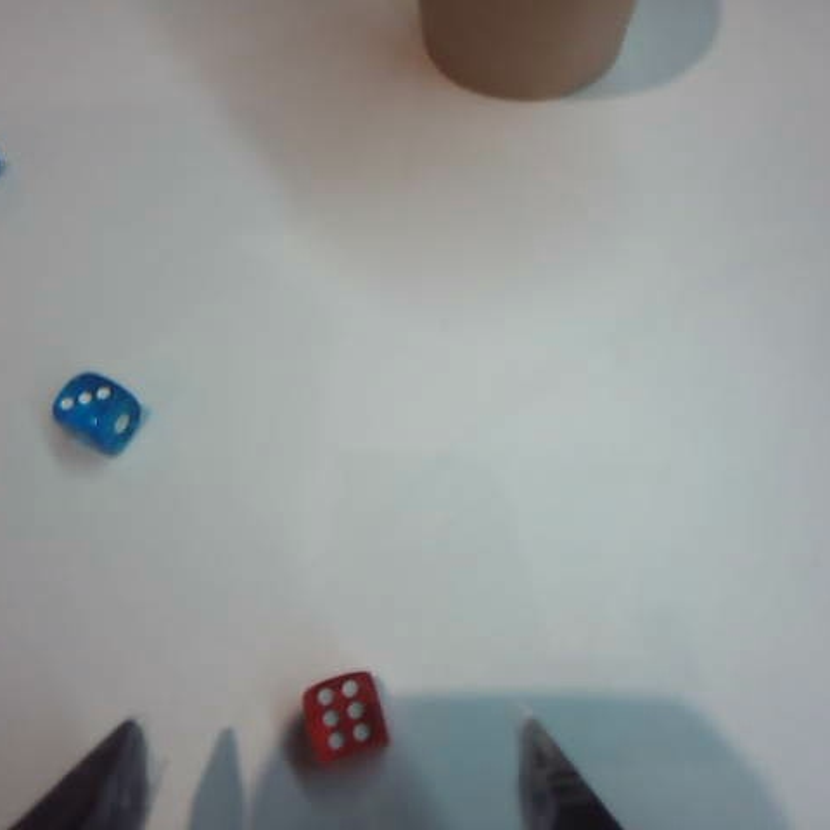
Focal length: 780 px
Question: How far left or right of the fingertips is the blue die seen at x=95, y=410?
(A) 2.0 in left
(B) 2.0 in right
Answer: A

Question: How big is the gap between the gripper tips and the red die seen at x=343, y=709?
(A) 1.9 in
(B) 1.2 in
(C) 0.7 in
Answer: B

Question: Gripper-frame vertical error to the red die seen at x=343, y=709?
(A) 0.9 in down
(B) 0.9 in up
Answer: A

